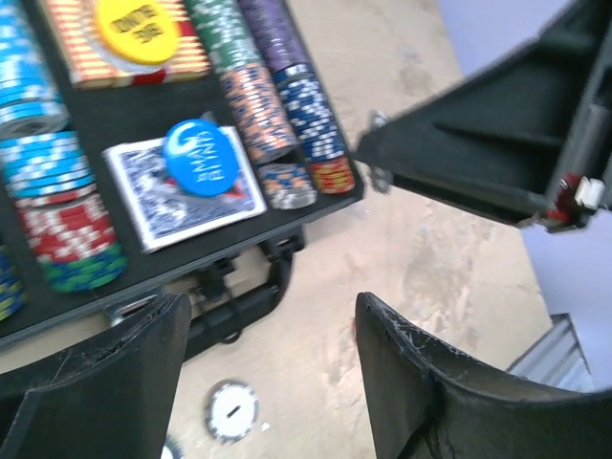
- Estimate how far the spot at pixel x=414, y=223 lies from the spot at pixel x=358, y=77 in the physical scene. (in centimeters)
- 18.9 centimeters
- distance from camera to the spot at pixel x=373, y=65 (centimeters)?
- 53.0 centimeters
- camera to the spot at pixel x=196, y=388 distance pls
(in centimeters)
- 28.8 centimeters
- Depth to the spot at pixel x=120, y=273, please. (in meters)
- 0.224 meters
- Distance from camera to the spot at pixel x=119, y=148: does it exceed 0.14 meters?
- yes
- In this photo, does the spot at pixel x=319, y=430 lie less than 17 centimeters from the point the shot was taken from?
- no
